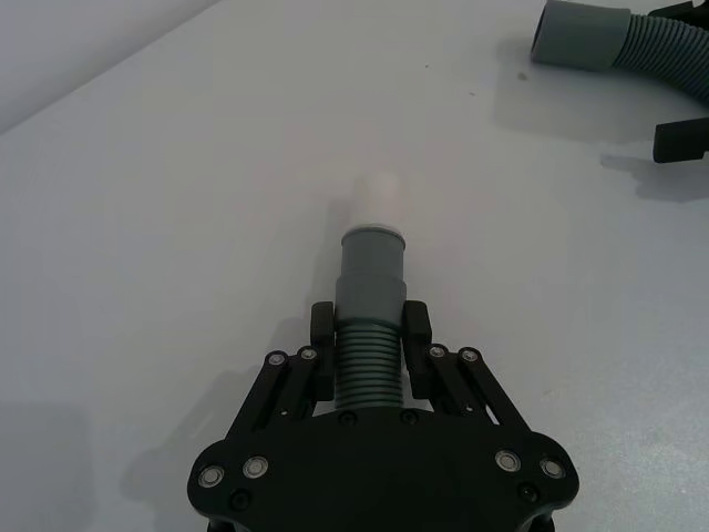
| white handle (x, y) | No white handle in view. |
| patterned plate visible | False. |
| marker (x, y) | Not in view. |
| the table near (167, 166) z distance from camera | 22.4 cm. |
